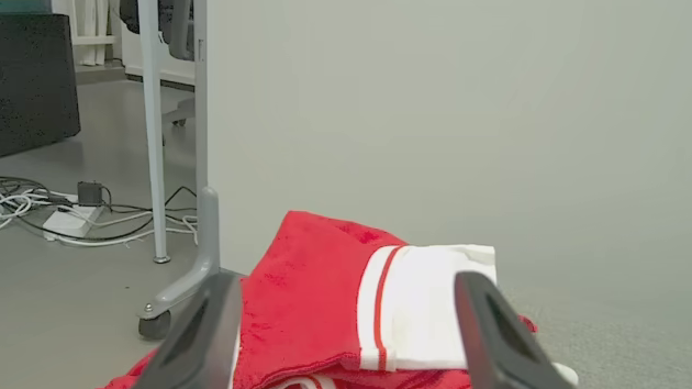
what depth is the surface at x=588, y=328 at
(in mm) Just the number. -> 411
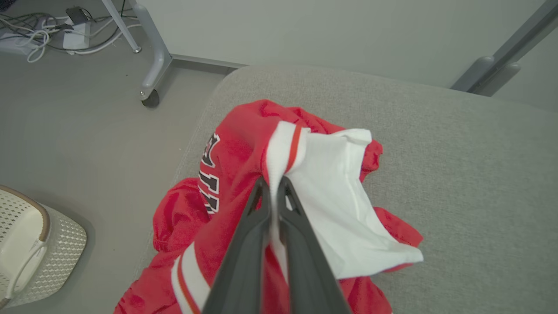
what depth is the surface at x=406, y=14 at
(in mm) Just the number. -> 469
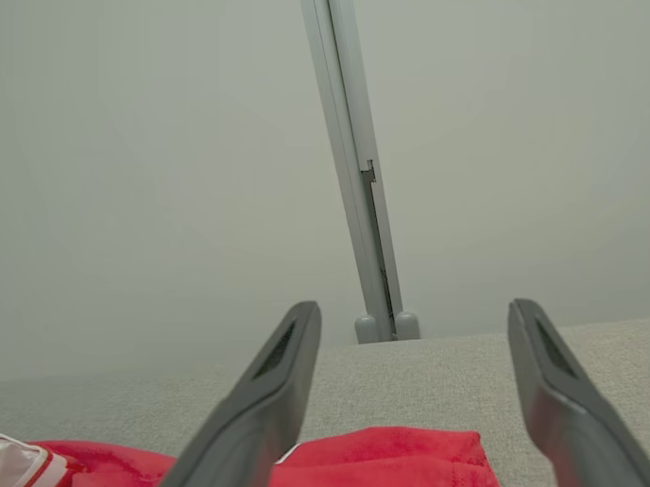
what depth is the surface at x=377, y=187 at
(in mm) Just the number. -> 732
